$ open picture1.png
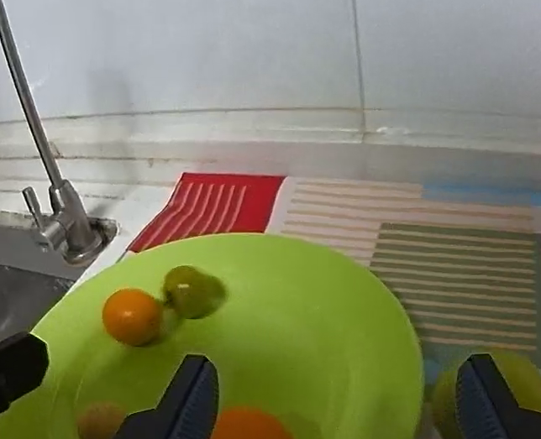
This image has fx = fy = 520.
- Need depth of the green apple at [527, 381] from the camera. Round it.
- 17 centimetres
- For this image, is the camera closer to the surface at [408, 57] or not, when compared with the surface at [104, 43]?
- yes
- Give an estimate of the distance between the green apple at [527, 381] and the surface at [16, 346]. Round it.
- 18 centimetres
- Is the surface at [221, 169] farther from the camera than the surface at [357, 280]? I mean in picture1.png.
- yes
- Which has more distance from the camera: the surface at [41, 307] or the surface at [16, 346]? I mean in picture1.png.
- the surface at [41, 307]
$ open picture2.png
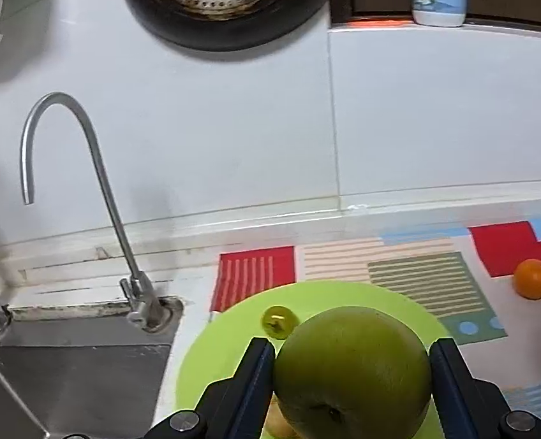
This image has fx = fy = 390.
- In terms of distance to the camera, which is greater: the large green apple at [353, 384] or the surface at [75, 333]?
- the surface at [75, 333]
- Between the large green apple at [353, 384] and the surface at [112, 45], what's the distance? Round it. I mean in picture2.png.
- 41 centimetres
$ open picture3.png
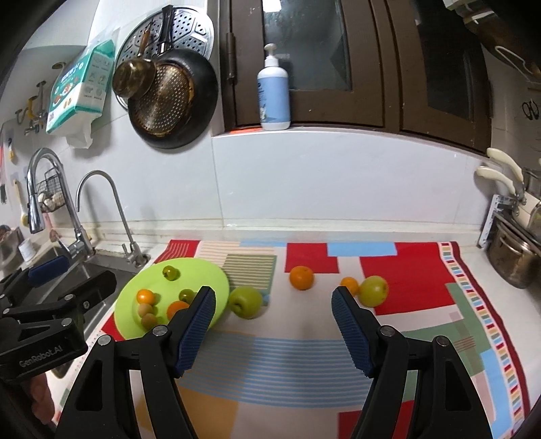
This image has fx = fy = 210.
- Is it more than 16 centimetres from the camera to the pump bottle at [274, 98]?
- yes
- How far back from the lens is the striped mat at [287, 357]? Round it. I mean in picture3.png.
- 23 centimetres
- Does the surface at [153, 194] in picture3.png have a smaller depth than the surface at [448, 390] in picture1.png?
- no
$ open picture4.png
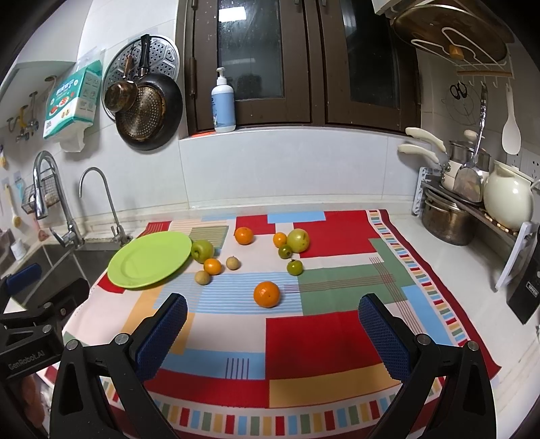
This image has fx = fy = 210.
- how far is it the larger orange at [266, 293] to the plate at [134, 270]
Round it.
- 31 centimetres
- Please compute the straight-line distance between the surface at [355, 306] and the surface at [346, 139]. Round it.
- 43 centimetres
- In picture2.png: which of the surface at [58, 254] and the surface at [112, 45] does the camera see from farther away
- the surface at [58, 254]
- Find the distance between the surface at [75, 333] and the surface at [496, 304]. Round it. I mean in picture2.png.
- 47 centimetres
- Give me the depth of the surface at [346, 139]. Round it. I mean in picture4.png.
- 50 centimetres
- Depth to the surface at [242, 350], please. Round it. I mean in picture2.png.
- 32 centimetres
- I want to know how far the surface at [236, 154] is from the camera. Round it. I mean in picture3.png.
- 39 centimetres
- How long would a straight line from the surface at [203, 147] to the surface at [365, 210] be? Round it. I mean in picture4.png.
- 49 centimetres
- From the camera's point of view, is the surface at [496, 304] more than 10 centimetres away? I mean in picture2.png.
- yes
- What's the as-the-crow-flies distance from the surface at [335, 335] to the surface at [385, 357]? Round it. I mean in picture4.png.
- 21 centimetres
